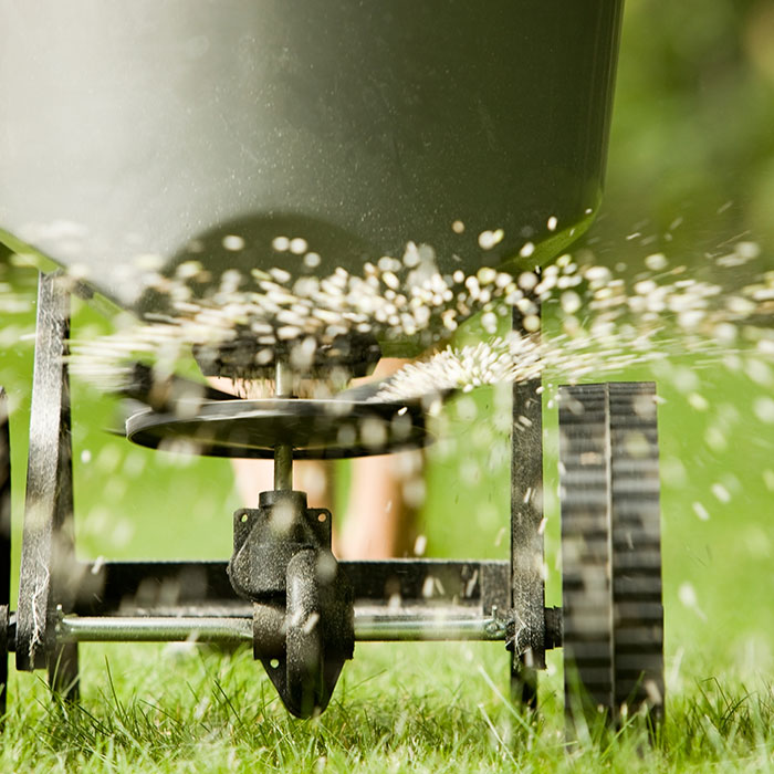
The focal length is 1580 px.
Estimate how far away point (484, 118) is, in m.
0.99
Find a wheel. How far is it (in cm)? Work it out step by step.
Position in the image: (609, 552)
Endpoints: (606, 386), (616, 721)
Apparent size = √((616 - 606)² + (721 - 386)²) = 335 px
Actual size ≈ 21.5 cm
Depth = focal length × actual size / apparent size = 1580 × 21.5 / 335 = 101.4 cm
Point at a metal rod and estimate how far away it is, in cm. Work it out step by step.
Position in the image: (246, 629)
Endpoints: (56, 629), (504, 629)
Apparent size = 504 - 56 = 448 px
Actual size ≈ 29.2 cm
Depth = focal length × actual size / apparent size = 1580 × 29.2 / 448 = 103.0 cm
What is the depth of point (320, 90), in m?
0.96
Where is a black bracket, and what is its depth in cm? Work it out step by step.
Position in the image: (293, 597)
Endpoints: (271, 491), (317, 712)
Apparent size = √((317 - 271)² + (712 - 491)²) = 226 px
Actual size ≈ 14.3 cm
Depth = focal length × actual size / apparent size = 1580 × 14.3 / 226 = 100.0 cm
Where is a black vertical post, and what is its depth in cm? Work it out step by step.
Position in the image: (50, 500)
Endpoints: (53, 274), (53, 686)
Apparent size = 686 - 274 = 412 px
Actual size ≈ 27.2 cm
Depth = focal length × actual size / apparent size = 1580 × 27.2 / 412 = 104.3 cm
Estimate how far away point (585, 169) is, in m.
1.04
